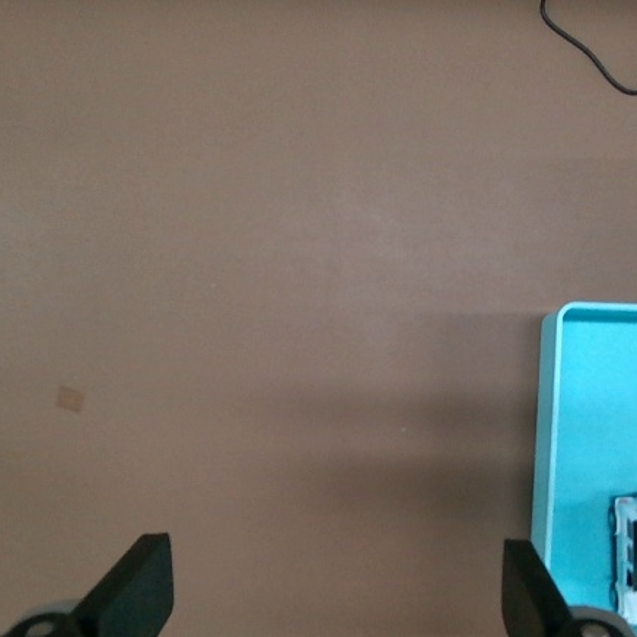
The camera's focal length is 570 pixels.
Seen from the wrist camera, the bin at [550, 435] is offset from the fingertips by 16 cm right.
In the gripper's forward direction, the gap from the tips to the bin at [550, 435] measures 31 cm.
